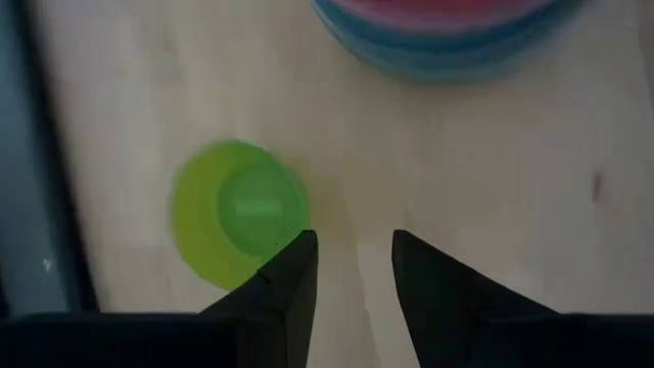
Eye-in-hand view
Tell me if the spot at (4, 137) is beyond 23 cm from the camera. True or false? true
Tell me if the spot at (469, 118) is beyond 13 cm from the camera. True or false? true
Tell me if the spot at (49, 209) is beyond 60 cm from the camera. True or false? false
Tell me if the spot at (460, 162) is beyond 50 cm from the camera. True or false? false
Tell me if the spot at (566, 225) is beyond 48 cm from the camera. True or false? false
Tell me if the spot at (72, 50) is beyond 90 cm from the camera. True or false? false
The spot at (581, 136) — depth? Tell me briefly. Roughly 23.2 cm from the viewpoint.
I'm wondering how far the spot at (460, 162) is from the spot at (49, 209). Answer in a sentence. My estimate is 41.8 cm.
